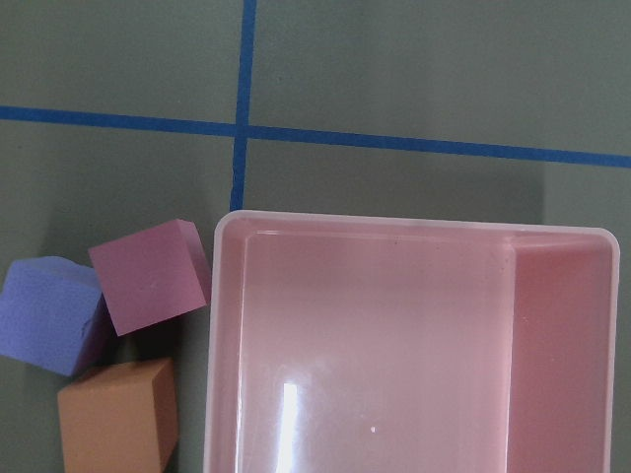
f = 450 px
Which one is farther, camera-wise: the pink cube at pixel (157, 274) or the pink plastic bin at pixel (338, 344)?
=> the pink plastic bin
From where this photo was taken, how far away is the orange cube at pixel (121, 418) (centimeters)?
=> 29.8 cm
